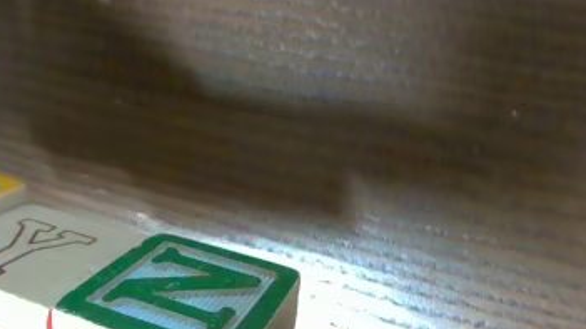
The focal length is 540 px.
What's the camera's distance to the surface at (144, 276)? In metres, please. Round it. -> About 0.09 m.
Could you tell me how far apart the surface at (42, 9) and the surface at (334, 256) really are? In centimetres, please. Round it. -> About 10 cm.
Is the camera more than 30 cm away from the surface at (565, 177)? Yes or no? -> No.
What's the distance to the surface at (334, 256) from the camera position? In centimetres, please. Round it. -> About 14 cm.
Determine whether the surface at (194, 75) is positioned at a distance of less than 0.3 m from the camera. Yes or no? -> Yes.
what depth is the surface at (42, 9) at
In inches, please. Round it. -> About 6 in.
